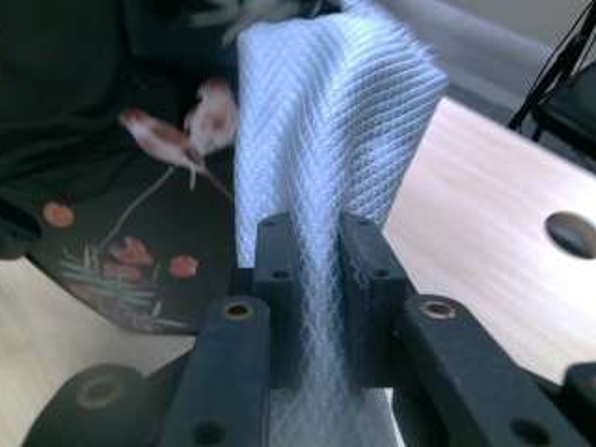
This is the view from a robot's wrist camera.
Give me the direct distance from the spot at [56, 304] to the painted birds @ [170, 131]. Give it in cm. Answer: About 19.8 cm.
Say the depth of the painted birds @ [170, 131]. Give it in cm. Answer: Its depth is about 16.8 cm.
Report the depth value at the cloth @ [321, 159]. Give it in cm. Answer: It's about 9.7 cm away.
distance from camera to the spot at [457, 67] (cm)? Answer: Its depth is about 174.4 cm.
